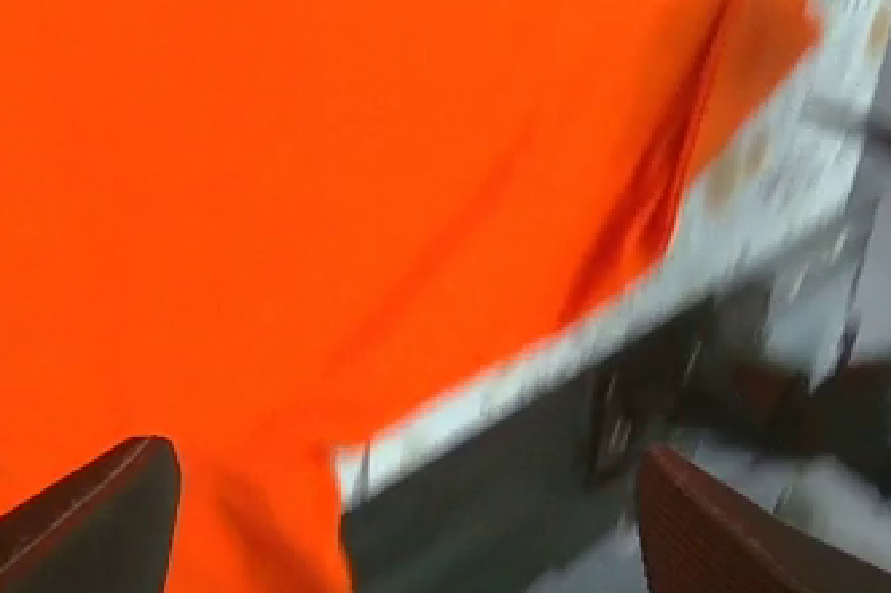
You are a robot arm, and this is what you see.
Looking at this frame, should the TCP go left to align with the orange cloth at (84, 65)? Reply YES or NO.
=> YES
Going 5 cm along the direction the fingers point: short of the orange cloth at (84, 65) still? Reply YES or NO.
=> YES
